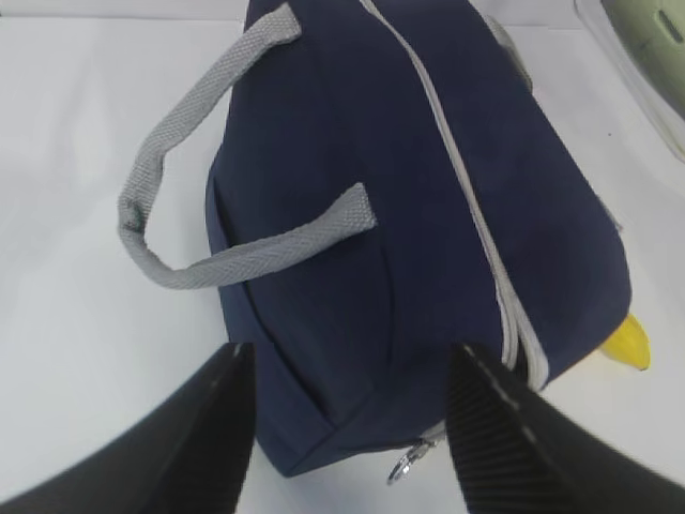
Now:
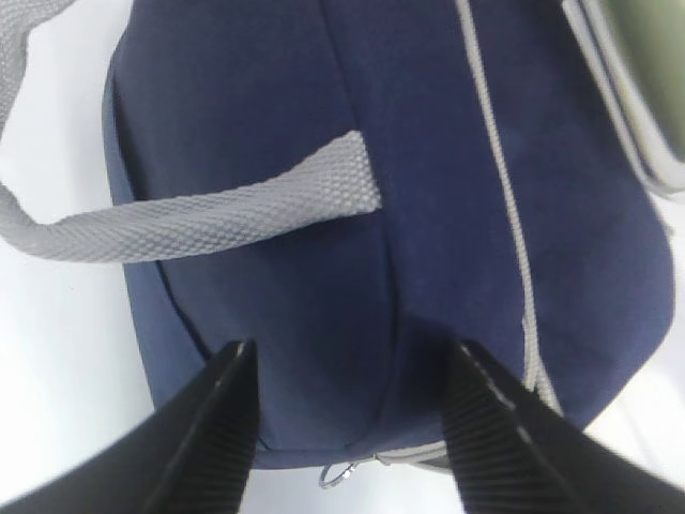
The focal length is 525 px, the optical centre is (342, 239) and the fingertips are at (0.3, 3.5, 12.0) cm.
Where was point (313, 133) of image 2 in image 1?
[333, 188]
